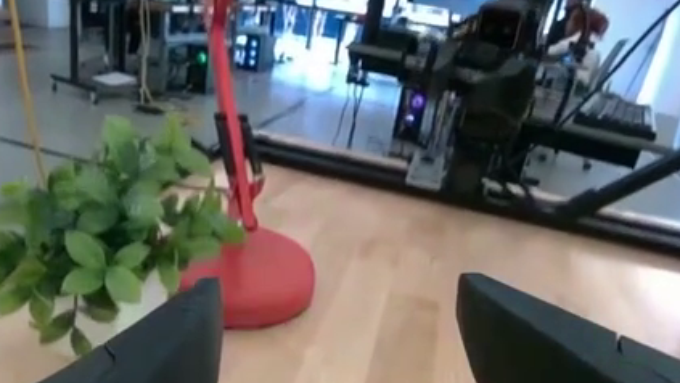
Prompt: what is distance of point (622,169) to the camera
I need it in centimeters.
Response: about 116.7 centimeters

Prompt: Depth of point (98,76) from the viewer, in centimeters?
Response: about 460.4 centimeters

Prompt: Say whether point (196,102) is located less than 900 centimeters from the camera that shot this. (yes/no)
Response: yes

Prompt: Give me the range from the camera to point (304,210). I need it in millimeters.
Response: about 651 millimeters

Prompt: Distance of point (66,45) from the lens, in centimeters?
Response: about 515.7 centimeters

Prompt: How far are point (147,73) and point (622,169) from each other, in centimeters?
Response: about 455.9 centimeters

